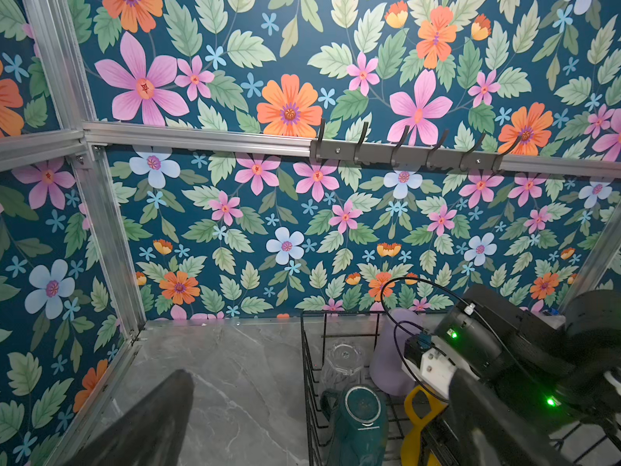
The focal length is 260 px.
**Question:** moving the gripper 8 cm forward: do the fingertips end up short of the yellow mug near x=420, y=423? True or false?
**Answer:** True.

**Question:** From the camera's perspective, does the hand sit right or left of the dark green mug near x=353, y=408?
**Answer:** Left.

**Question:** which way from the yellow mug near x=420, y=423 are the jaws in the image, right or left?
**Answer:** Left.

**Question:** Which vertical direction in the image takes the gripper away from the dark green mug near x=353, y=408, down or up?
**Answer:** Up.

